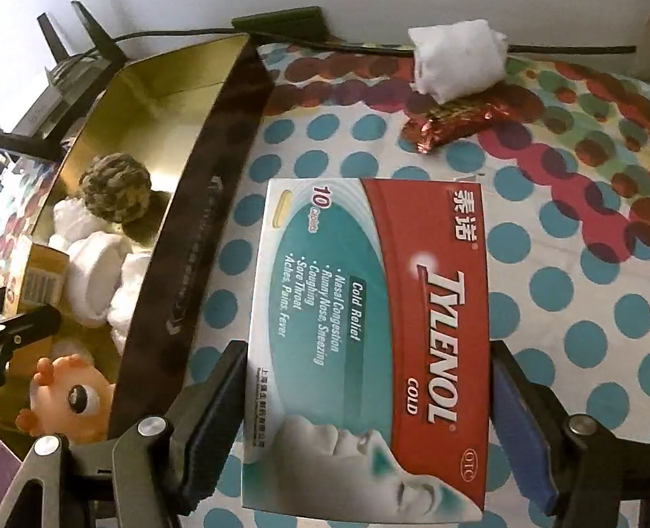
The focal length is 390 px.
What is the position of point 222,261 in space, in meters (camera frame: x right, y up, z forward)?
(-0.065, 0.001, 0.240)

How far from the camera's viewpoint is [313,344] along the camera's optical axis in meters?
0.11

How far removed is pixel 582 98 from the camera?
0.685ft

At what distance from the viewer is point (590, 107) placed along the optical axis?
20.4 cm

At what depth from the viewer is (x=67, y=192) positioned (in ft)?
0.88

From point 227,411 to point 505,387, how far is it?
0.237 feet

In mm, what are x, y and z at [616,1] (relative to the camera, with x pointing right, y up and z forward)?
(195, 180, 165)

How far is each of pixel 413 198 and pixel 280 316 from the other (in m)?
0.05

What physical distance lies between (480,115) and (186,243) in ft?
0.62

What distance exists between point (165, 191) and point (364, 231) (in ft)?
0.71

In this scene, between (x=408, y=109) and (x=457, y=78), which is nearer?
(x=457, y=78)

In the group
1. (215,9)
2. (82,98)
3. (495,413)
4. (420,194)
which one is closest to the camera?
(495,413)

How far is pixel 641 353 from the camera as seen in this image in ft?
0.47

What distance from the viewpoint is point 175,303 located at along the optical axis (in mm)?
206

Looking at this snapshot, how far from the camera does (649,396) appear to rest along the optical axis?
13.4cm

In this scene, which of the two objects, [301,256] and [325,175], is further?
[325,175]

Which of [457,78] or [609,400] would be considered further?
[457,78]

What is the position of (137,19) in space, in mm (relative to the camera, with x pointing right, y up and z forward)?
(-230, 280, 355)

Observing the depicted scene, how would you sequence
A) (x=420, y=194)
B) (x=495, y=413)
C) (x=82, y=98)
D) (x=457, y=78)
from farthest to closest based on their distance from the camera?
(x=82, y=98) → (x=457, y=78) → (x=420, y=194) → (x=495, y=413)

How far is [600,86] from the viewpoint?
0.21 meters

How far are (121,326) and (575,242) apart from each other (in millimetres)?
257

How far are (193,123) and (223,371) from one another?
0.26 m

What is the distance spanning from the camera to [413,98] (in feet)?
0.81
